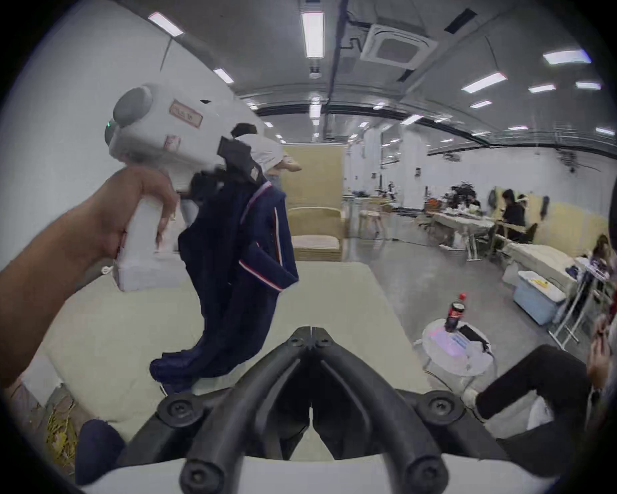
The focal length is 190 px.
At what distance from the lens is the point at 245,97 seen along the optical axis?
5115mm

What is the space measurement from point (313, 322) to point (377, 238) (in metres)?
3.085

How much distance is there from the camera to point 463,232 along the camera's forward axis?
265.1 centimetres

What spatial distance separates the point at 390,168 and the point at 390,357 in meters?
7.748

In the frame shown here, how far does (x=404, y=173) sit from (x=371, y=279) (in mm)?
7270

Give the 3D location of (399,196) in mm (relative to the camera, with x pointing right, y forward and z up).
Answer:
(3710, 7004, 2055)

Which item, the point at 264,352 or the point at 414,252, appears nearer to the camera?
the point at 264,352

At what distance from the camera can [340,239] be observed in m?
1.647

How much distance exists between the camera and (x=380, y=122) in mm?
6054

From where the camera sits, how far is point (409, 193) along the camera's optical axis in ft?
22.261

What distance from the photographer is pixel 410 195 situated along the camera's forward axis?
6.810m

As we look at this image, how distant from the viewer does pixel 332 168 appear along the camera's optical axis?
1943 millimetres

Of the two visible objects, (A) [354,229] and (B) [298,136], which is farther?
(B) [298,136]

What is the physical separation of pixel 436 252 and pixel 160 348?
11.407 feet

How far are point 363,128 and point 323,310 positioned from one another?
7555 mm

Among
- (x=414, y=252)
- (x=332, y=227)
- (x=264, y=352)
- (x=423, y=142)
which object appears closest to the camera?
(x=264, y=352)

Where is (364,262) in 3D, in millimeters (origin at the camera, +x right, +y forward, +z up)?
(735, 2407, -202)

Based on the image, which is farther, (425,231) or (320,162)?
(425,231)

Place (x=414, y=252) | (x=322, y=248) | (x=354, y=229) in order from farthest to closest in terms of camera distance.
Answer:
(x=354, y=229) → (x=414, y=252) → (x=322, y=248)

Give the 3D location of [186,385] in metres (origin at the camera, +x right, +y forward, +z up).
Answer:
(-0.330, 0.349, -0.370)

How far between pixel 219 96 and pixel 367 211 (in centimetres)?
351.5

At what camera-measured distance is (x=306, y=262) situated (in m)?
1.192

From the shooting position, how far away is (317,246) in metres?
1.568
